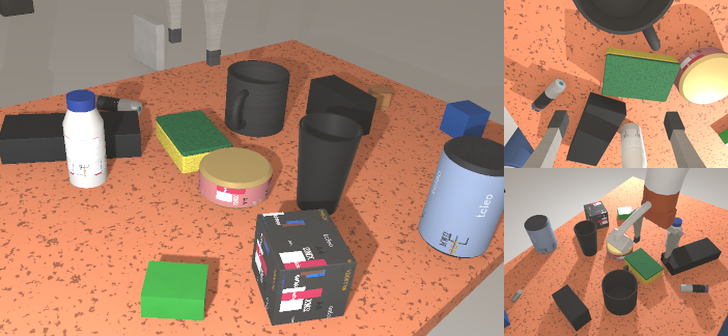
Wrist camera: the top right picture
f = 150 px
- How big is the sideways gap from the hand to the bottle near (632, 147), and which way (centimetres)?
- 2.7cm right
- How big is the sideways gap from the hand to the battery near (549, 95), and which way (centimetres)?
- 10.9cm left
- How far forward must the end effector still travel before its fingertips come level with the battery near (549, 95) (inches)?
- 3.8in
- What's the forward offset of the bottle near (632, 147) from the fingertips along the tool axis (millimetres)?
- 62mm
